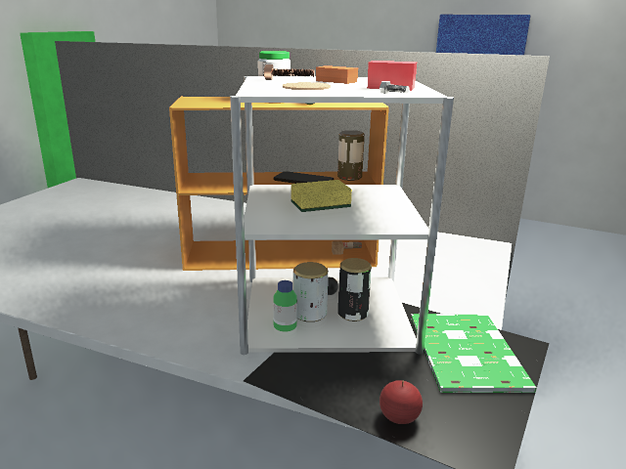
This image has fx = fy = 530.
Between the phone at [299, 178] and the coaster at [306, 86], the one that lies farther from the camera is the phone.
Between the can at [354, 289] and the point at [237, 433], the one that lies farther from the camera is the point at [237, 433].
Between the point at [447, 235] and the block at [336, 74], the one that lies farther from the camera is the point at [447, 235].
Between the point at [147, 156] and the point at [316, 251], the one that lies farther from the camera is the point at [147, 156].
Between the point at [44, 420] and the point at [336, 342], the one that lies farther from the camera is the point at [44, 420].
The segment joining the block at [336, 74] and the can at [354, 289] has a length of 1.4 ft.
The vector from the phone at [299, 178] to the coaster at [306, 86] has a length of 1.5 ft.
